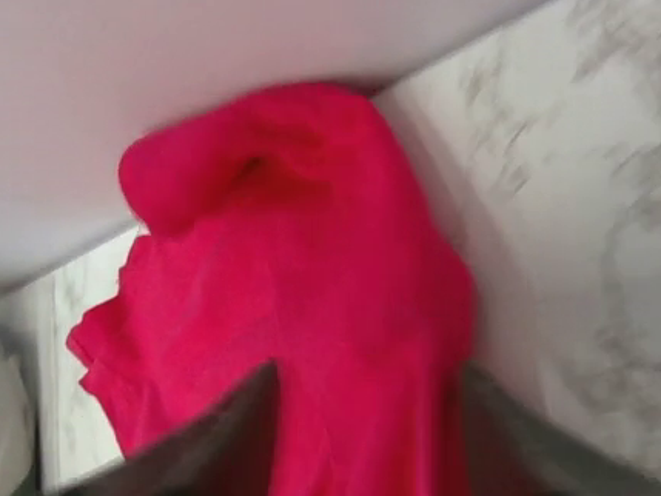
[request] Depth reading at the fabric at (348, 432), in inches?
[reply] approximately 7.3 in
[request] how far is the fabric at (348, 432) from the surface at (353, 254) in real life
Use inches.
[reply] approximately 2.2 in
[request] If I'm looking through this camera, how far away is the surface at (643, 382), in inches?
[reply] approximately 5.2 in
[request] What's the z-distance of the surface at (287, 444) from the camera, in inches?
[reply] approximately 8.2 in
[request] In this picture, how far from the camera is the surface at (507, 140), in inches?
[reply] approximately 6.6 in
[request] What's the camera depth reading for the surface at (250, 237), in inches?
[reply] approximately 9.4 in
